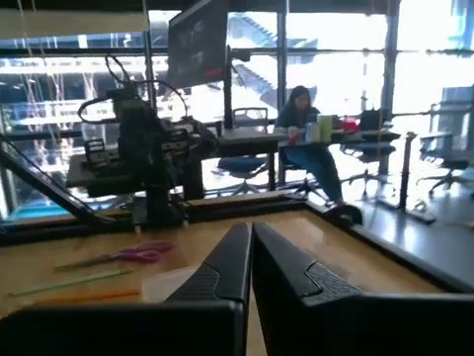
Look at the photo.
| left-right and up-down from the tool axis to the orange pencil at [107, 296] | 17.5 cm left; 27.1 cm down |
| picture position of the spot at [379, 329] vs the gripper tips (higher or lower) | lower |
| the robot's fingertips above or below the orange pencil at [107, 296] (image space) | above |
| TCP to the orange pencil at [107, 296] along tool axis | 28.2 cm |
